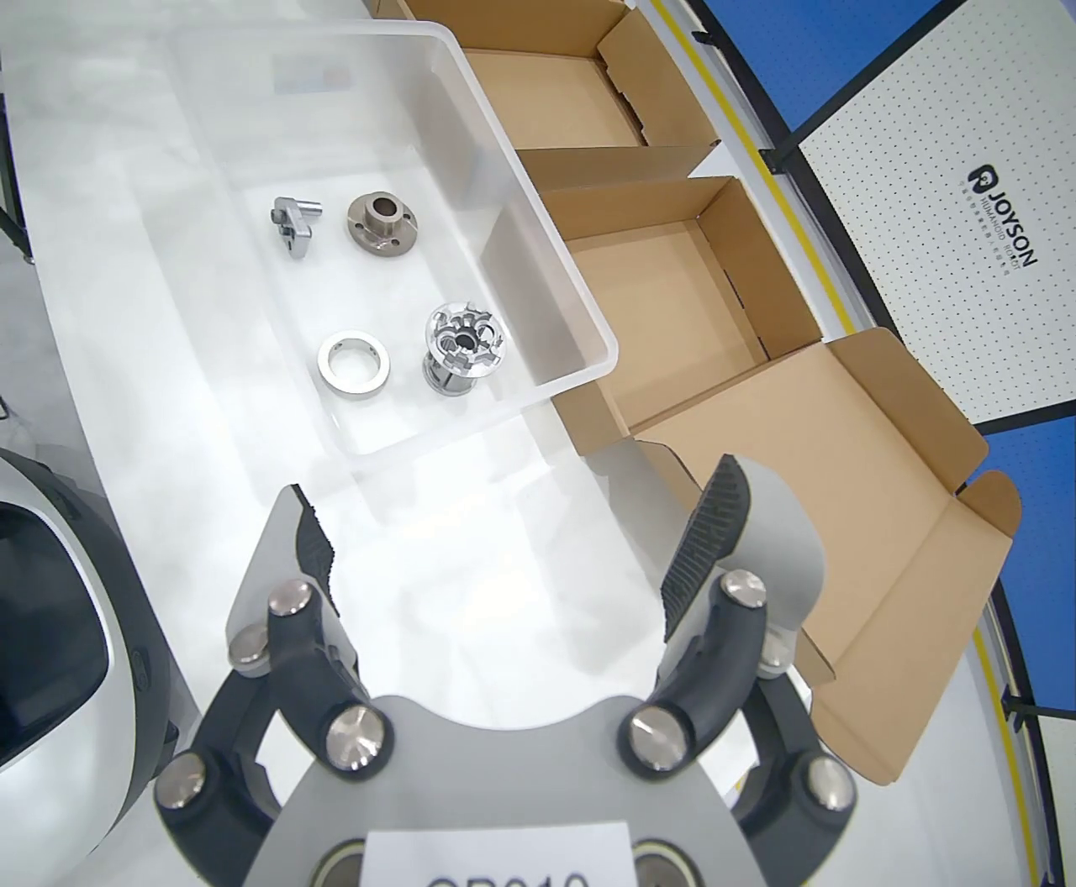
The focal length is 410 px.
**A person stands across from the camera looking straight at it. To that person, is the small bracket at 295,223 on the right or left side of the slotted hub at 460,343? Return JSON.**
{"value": "right"}

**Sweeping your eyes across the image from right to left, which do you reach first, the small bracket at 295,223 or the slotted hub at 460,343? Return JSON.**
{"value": "the slotted hub"}

